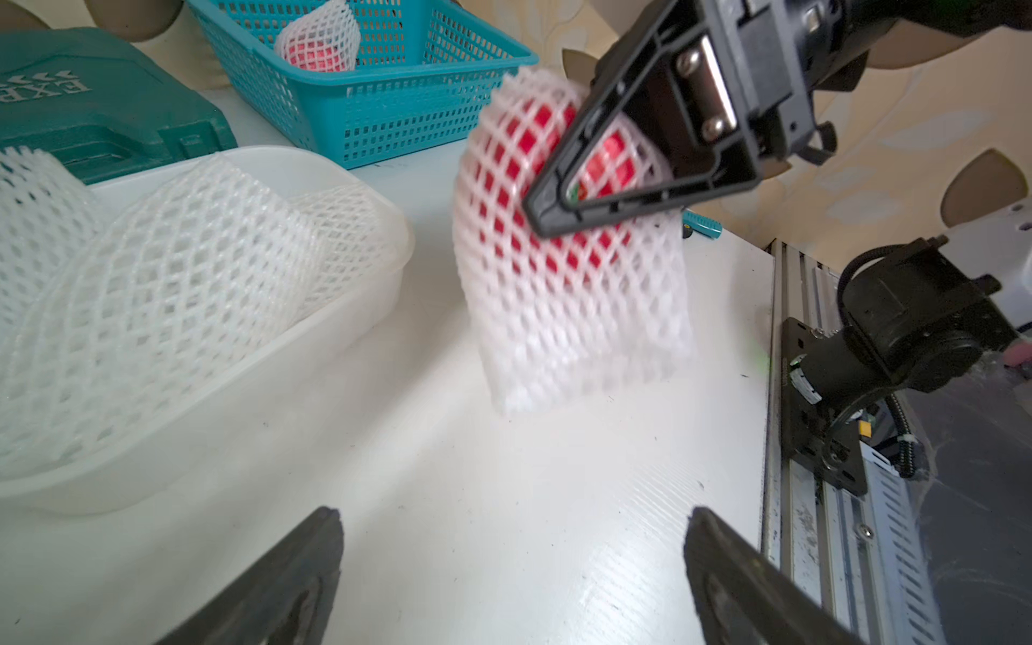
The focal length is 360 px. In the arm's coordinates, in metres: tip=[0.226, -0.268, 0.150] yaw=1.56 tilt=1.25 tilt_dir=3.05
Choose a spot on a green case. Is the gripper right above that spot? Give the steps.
Green case: at (91, 104)
Where the gripper would land: (450, 610)
Gap right in the picture ≈ -0.319 m
Gap up in the picture ≈ 0.275 m
Picture right, in the arm's axes = (cos(yaw), sin(yaw)) = (cos(1.56), sin(1.56)) = (0.011, 1.000)
Picture up, in the arm's axes = (-sin(yaw), cos(yaw)) = (-1.000, 0.011)
Move = gap right · picture right + gap up · picture up = -0.319 · (0.011, 1.000) + 0.275 · (-1.000, 0.011) = (-0.279, -0.316) m
New position = tip + move = (0.226, -0.268) + (-0.279, -0.316) = (-0.053, -0.584) m
Distance to move = √((-0.279)² + (-0.316)²) = 0.422 m
Lined up (within 0.02 m)? 0.422 ≥ 0.02, so no
